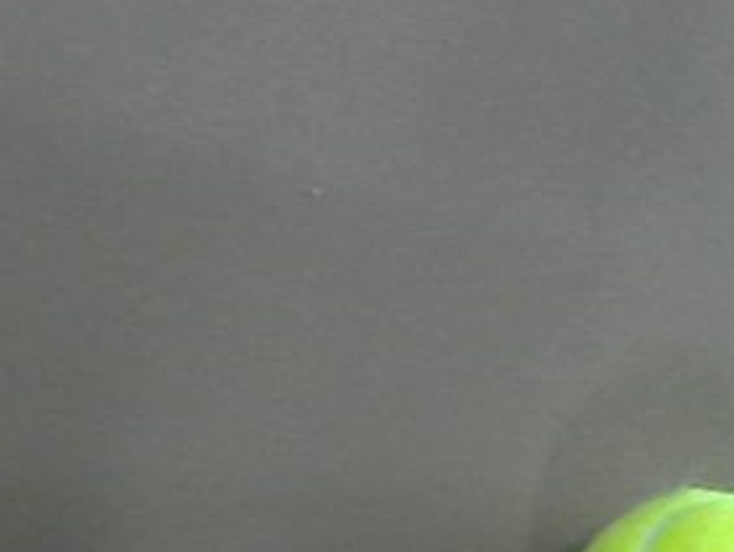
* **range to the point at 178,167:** 269 mm
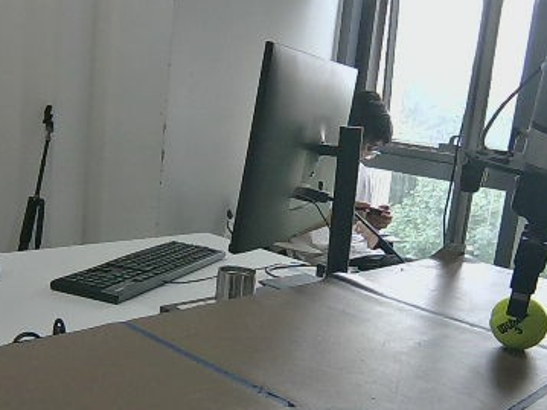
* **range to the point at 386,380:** 731 mm
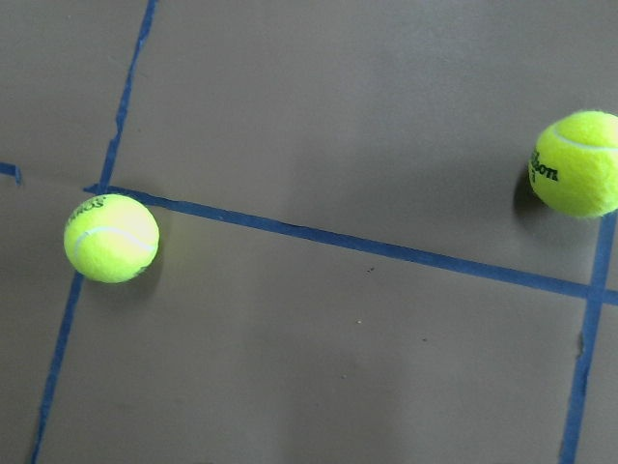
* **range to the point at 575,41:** 341 mm
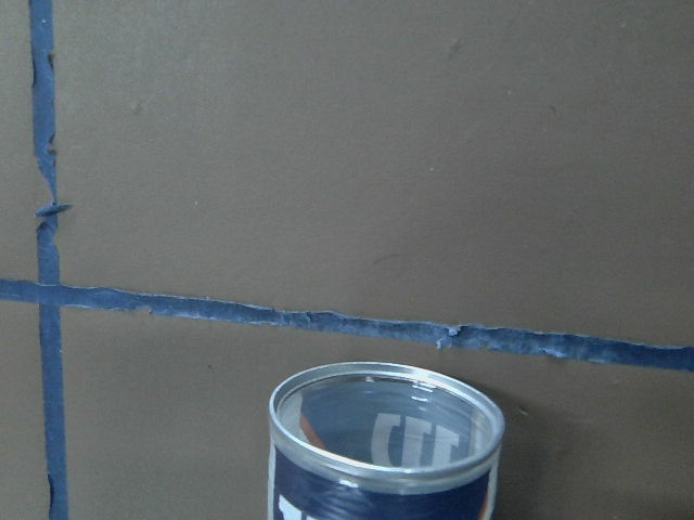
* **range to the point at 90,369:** 223 mm
